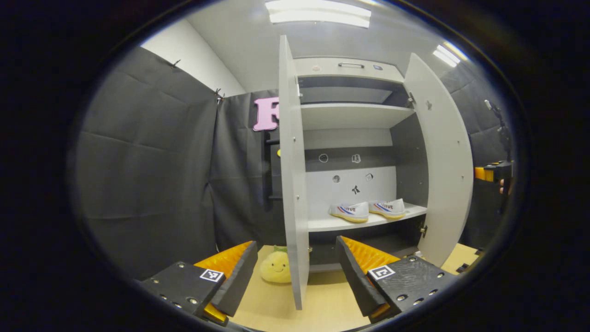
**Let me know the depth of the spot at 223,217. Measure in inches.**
40.2

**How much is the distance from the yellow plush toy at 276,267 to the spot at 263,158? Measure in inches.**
32.8

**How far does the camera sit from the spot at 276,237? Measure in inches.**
40.4

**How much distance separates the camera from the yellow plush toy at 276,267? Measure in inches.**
21.9

